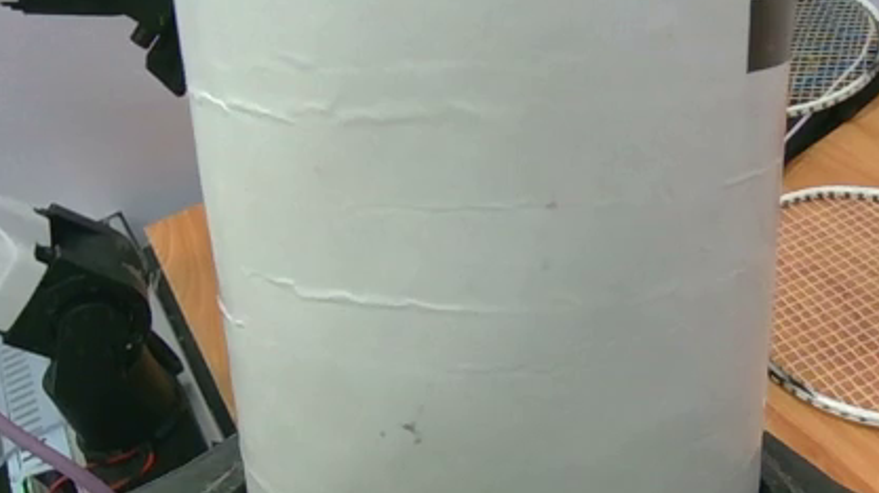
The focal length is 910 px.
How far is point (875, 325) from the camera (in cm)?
56.1
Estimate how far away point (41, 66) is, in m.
0.729
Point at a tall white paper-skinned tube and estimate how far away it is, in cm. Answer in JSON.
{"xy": [481, 34], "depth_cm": 6.6}
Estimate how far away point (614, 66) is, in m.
0.069
